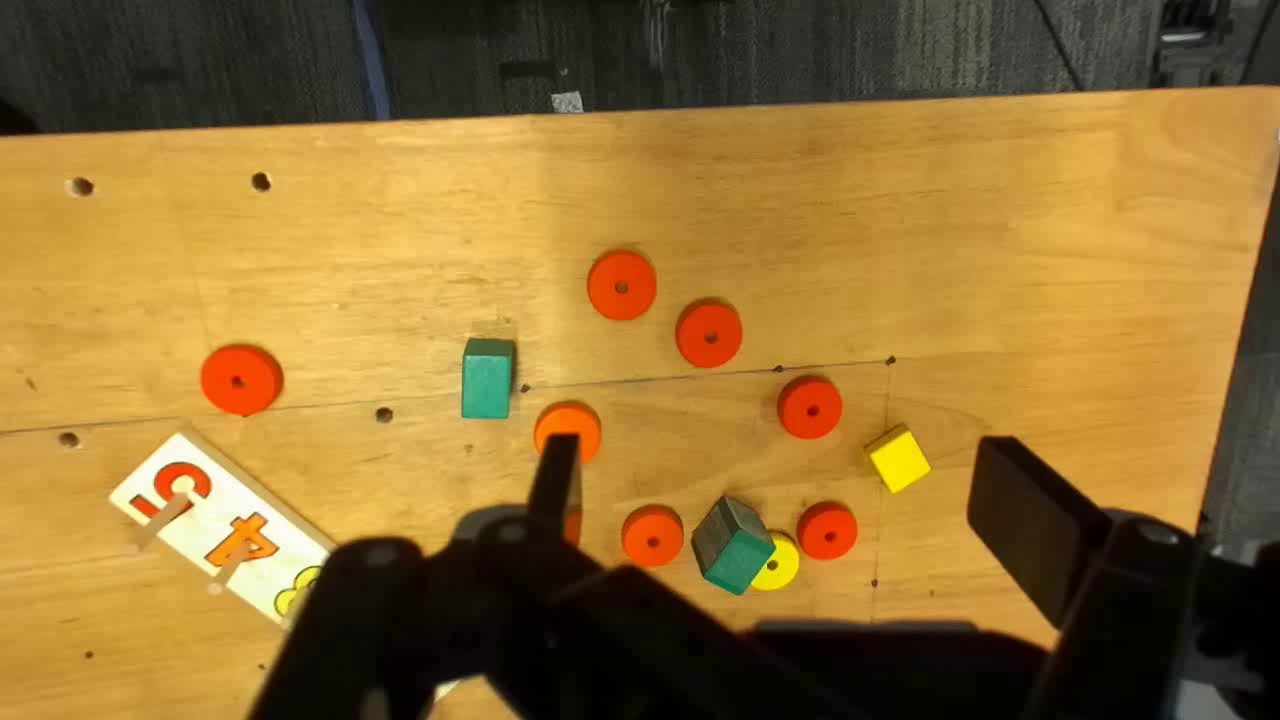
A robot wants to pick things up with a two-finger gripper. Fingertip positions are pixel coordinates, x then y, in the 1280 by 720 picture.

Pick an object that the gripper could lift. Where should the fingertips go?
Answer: [[445, 366], [532, 371]]

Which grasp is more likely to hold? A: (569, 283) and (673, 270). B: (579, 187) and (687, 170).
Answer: A

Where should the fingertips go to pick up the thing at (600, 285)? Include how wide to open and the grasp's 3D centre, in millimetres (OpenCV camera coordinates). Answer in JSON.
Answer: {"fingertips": [[572, 306], [672, 255]], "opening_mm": 60, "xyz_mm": [-11, -44, 391]}

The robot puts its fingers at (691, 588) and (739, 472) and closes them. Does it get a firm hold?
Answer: Yes

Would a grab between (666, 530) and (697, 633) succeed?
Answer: No

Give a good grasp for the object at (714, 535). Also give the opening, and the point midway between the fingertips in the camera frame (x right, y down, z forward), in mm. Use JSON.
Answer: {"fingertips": [[660, 537], [790, 517]], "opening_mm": 79, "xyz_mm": [50, 97, 436]}

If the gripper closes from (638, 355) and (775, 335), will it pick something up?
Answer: Yes

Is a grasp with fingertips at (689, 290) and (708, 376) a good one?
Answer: Yes

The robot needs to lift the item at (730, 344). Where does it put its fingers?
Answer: [[664, 365], [749, 298]]

